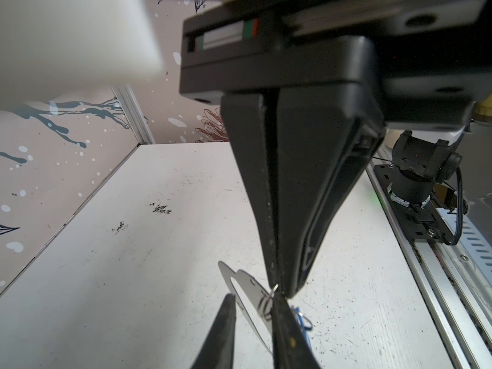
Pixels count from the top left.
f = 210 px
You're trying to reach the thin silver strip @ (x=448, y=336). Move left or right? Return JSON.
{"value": "right"}

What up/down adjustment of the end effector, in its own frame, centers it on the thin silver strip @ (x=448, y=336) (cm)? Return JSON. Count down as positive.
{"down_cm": 19.8}

